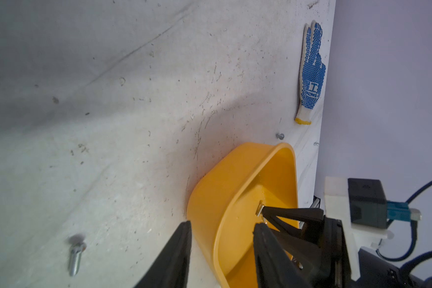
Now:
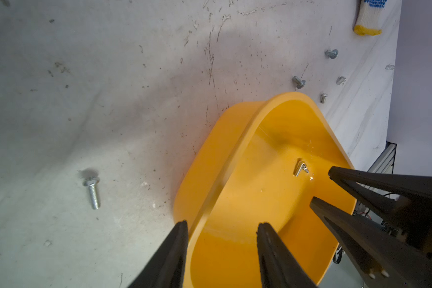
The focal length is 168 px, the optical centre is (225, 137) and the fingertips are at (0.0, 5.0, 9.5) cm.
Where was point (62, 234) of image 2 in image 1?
out of view
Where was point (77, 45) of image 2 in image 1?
[100, 131]
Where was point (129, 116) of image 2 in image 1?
[126, 185]
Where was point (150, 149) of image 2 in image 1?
[136, 213]
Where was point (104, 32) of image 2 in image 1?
[124, 122]
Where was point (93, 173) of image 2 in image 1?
[79, 238]
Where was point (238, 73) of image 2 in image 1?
[216, 149]
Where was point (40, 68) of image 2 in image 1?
[65, 149]
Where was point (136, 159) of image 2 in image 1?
[121, 223]
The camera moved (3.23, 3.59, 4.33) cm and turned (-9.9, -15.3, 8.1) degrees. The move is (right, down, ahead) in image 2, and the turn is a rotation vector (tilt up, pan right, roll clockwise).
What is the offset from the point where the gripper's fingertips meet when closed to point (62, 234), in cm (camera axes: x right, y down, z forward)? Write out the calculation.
Same point in image 1: out of view, so can't triangulate
Depth by eye ≈ 11.9 cm
Right of the camera ≈ -11.6 cm
Down from the camera ≈ 6.5 cm
From the fingertips = (right, down, depth) - fingertips = (-11.6, 6.5, 11.9) - (0.0, 5.0, 9.5) = (-11.6, 1.5, 2.4) cm
Would closing now pinch that exact spot? no
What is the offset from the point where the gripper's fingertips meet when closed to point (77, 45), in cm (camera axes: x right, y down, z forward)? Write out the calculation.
Same point in image 1: (100, 131)
Lens distortion: small
Without the rotation = (100, 131) rotated by (9.9, 15.3, -8.1) degrees = (157, 117)
Shift in x = 157 - 77 = 80 px
Pixels from centre = 157 - 225 = -68 px
Depth = (focal length · move right - pixels from centre · move ahead) / shift = (168 · 3.23 - (-68) · 4.33) / 80 = (542.64 - (-294.44)) / 80 = 837.08 / 80 = 10.5 cm
Right of the camera ≈ -9.3 cm
Down from the camera ≈ -5.4 cm
From the fingertips = (right, down, depth) - fingertips = (-9.3, -5.4, 10.5) - (0.0, 5.0, 9.5) = (-9.3, -10.4, 1.0) cm
Would closing now pinch that exact spot? no
